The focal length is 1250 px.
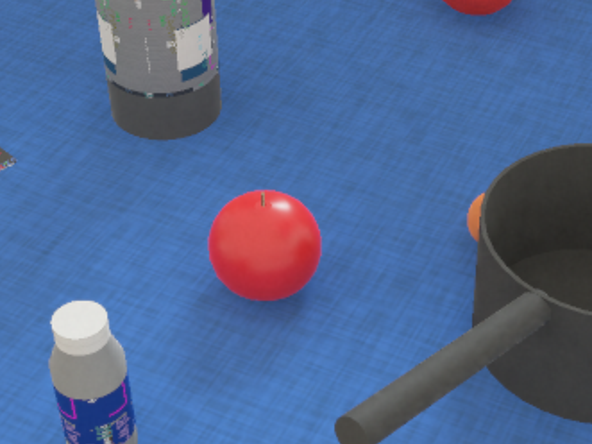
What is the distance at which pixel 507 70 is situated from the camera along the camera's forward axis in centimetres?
107.0

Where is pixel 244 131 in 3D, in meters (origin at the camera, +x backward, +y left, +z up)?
(-1.007, 0.041, 0.071)

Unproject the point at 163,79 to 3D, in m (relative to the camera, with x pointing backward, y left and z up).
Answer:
(-0.963, 0.099, 0.107)

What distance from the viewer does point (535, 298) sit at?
0.720 meters

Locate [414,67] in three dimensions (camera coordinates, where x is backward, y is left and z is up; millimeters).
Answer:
(-1075, -101, 132)

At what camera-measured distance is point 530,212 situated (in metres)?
0.855

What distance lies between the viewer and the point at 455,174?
3.157 feet

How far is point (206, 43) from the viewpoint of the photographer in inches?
38.08

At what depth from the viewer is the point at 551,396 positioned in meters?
0.766

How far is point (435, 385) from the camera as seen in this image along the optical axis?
649mm

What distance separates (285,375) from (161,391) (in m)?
0.079

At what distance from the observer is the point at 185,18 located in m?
0.937

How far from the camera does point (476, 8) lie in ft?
3.631
